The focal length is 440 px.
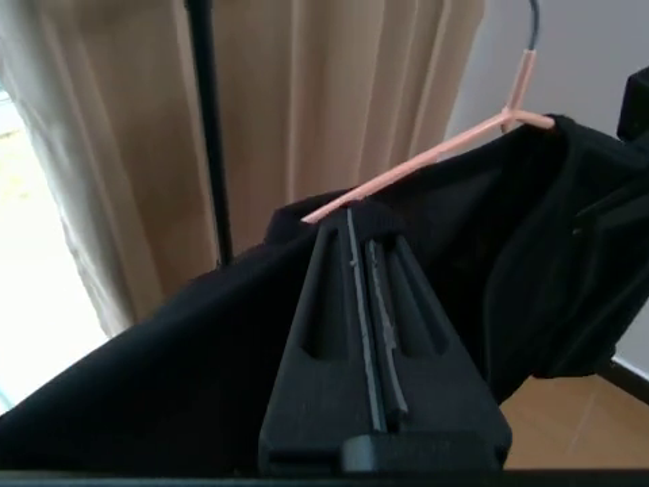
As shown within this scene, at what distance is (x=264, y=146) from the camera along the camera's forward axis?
2.668 feet

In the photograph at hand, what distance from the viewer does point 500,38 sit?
118.2 cm

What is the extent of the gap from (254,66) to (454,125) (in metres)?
0.87

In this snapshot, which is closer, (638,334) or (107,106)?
(107,106)

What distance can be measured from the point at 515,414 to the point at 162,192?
3.994 feet

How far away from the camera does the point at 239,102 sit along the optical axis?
28.62 inches

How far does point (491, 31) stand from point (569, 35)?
0.20 m

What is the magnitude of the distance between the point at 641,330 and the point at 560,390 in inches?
11.95

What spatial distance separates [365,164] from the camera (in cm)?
103.8

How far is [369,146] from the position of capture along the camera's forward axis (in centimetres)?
100.9

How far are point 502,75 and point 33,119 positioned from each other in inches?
45.77

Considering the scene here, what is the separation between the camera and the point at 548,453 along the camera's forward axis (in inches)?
48.87

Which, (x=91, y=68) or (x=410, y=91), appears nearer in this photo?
(x=91, y=68)

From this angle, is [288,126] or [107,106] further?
[288,126]

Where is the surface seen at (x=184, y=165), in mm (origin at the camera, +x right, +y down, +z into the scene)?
(-217, -120, 672)

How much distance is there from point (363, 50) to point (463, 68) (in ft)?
1.72

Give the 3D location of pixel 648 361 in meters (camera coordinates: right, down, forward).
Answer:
(0.984, 0.360, 1.304)

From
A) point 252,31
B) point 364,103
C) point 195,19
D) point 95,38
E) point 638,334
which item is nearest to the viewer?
point 195,19

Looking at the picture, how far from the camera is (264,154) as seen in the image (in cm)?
82.3

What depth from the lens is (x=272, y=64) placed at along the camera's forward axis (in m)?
0.72

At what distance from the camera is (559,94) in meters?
1.15

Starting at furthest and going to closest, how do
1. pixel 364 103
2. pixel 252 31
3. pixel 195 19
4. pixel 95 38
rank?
pixel 364 103 > pixel 252 31 > pixel 95 38 > pixel 195 19

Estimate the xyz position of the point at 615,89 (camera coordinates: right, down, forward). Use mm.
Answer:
(713, -376, 1053)
